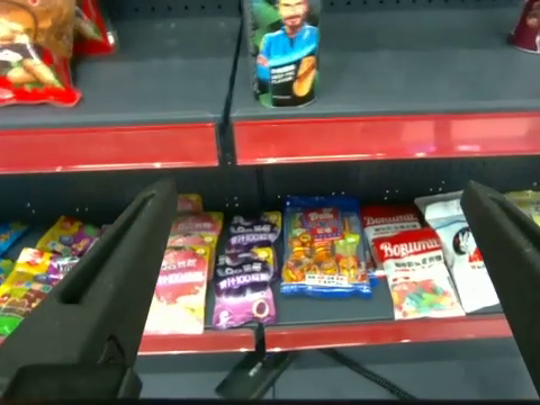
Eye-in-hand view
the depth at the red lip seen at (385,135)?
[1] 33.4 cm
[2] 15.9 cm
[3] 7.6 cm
[1]
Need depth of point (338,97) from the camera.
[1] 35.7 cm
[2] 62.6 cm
[1]
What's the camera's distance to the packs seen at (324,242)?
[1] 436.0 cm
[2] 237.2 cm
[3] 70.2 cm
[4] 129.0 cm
[3]
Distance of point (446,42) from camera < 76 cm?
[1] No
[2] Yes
[2]
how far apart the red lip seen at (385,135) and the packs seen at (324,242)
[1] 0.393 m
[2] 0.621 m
[1]
